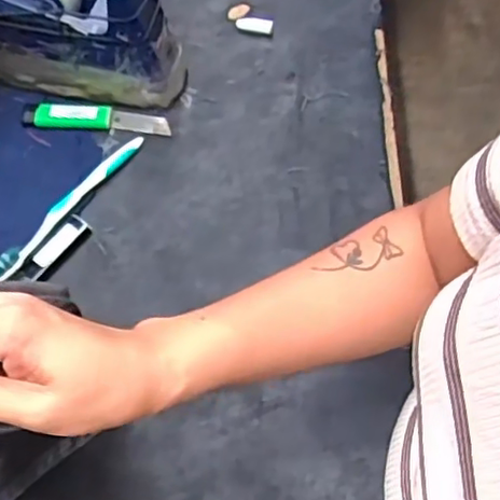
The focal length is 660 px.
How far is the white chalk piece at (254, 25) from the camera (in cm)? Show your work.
Edge pixels: (234, 22), (273, 28)
True size: about 3.8 cm
Size in the image = sqrt((273 - 234)^2 + (28 - 22)^2) = 39 px
Distance = focal length * true size / size in the image = 660 * 3.8 / 39 = 64.3 cm
